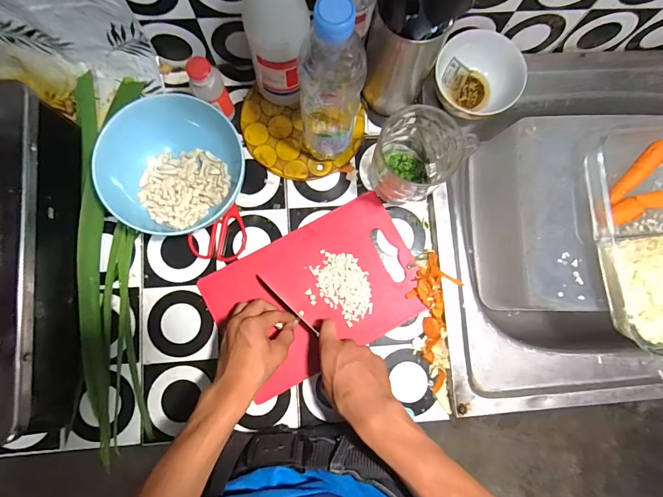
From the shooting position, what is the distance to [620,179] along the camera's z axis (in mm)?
455

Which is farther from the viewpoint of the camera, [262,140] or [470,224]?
[470,224]

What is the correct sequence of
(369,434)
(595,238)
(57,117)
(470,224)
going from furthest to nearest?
1. (470,224)
2. (595,238)
3. (57,117)
4. (369,434)

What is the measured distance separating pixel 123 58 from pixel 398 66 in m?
0.364

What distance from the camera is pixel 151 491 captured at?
304 millimetres

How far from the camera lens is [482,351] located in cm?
47.9

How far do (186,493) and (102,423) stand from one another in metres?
0.203

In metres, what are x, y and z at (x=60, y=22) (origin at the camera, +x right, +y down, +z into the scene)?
(-0.315, -0.263, 0.415)

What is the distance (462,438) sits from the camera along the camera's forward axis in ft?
3.651

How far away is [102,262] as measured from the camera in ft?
1.555

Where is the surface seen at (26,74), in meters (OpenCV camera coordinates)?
(-0.402, -0.230, 0.472)

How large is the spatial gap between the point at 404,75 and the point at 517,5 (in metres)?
0.156

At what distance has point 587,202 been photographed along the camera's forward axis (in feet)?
1.511

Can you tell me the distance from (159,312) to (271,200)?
0.212 meters

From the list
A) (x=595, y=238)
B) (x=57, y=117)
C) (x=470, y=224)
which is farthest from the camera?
(x=470, y=224)

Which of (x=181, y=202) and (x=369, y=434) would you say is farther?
(x=181, y=202)

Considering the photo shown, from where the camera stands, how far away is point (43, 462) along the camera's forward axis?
3.599 ft

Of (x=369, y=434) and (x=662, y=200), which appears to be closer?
(x=369, y=434)

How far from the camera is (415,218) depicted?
1.646 feet

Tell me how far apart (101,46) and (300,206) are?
1.059 feet

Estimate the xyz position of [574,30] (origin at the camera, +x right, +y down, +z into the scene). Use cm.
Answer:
(32.6, -29.2, 47.7)

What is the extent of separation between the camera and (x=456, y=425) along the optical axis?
114.4cm

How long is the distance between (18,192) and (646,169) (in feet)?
2.362
